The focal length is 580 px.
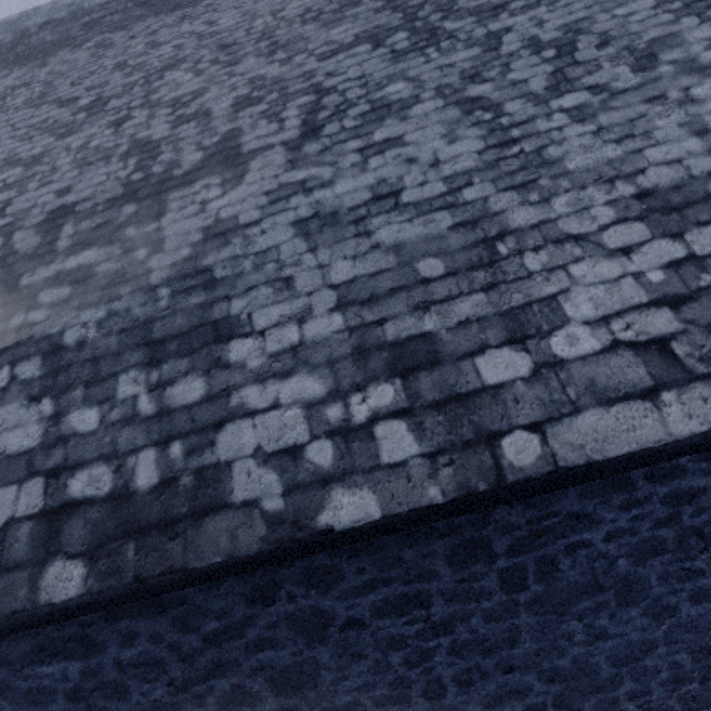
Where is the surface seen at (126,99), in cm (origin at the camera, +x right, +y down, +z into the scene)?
(-295, -331, 700)

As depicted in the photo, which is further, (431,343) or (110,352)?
(110,352)

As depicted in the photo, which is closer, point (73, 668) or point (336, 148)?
point (73, 668)

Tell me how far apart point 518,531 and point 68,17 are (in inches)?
380

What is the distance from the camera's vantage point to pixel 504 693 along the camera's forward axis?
4.53 metres

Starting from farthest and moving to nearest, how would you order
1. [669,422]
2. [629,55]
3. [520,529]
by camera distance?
[629,55] > [520,529] > [669,422]

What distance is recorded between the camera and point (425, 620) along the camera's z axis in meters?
4.34

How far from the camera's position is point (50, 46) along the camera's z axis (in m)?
8.34

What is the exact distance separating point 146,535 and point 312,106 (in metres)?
4.51

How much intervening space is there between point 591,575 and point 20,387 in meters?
4.67

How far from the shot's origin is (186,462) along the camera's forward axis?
14.1 feet

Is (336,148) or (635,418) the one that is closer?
(635,418)

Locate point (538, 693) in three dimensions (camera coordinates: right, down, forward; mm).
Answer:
(1277, 2361, 4544)

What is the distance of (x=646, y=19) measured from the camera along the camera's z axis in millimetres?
5644

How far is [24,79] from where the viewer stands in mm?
7944

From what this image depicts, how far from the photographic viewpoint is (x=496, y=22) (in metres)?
6.13

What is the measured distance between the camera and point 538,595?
4313mm

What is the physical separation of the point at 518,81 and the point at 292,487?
4.37 metres

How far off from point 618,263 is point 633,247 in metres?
0.19

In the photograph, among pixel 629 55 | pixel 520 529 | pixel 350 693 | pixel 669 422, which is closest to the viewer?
pixel 669 422

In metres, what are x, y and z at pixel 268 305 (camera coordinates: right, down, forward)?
(-0.74, -0.44, 4.84)

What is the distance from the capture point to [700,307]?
4180 millimetres

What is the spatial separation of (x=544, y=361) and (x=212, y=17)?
679 cm
